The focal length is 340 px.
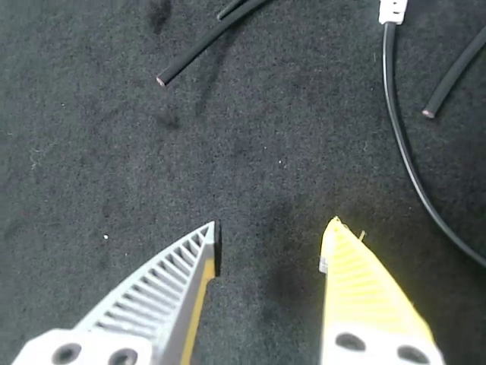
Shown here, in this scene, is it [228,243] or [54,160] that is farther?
[54,160]

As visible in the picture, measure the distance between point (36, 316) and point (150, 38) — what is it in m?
0.15

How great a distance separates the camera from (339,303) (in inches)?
3.49

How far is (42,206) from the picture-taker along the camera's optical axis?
18.5 centimetres

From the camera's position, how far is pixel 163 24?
186 mm

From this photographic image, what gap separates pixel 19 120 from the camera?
0.659 feet

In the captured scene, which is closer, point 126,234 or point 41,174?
point 126,234

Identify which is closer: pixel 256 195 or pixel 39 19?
pixel 256 195

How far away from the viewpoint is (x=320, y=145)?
0.494 ft

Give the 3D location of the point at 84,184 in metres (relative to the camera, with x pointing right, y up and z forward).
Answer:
(-0.079, -0.003, 0.181)

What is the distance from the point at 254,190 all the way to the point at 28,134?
136mm

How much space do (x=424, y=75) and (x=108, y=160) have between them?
0.15m

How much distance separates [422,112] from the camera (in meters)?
0.14

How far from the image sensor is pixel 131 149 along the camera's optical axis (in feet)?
0.58

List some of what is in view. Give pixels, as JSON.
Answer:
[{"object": "curved cable", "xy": [402, 152]}]

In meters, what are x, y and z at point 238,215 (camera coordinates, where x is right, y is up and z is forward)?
(0.002, -0.017, 0.155)

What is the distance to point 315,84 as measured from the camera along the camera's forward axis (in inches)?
6.15

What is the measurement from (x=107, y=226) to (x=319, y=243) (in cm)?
10.3
